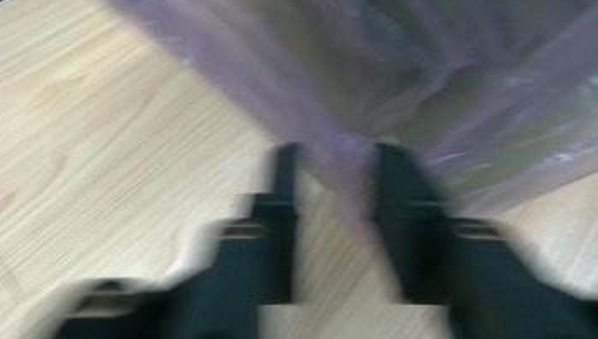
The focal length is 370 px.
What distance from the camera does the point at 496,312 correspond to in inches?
2.16

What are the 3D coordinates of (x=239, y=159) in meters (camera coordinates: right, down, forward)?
(-0.033, -0.006, 0.206)

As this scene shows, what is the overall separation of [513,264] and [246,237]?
0.163 feet

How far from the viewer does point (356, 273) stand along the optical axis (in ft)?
0.528

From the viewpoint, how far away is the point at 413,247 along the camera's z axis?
0.083 m

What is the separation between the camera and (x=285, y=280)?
0.083 m

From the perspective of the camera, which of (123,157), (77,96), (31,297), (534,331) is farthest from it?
(77,96)

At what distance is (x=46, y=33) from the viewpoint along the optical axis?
0.315 m

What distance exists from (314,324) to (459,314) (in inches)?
3.64

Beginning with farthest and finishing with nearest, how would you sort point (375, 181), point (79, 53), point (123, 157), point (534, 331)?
point (79, 53) > point (123, 157) > point (375, 181) > point (534, 331)

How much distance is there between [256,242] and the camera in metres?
0.072

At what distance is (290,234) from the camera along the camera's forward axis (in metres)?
0.082

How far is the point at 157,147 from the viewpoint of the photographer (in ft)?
0.720

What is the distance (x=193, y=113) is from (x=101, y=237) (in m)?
0.089

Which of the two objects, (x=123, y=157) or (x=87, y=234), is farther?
(x=123, y=157)

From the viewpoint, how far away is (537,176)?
17.5 centimetres

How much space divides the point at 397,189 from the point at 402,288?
23 mm

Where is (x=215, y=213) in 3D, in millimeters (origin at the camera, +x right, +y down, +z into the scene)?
(-42, 22, 187)

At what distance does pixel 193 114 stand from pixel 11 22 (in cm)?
23.7

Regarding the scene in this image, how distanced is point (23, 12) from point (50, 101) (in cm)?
15.3

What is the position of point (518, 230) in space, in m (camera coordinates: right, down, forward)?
(0.099, 0.028, 0.162)

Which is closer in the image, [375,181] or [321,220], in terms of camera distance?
[375,181]

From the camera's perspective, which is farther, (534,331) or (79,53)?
(79,53)
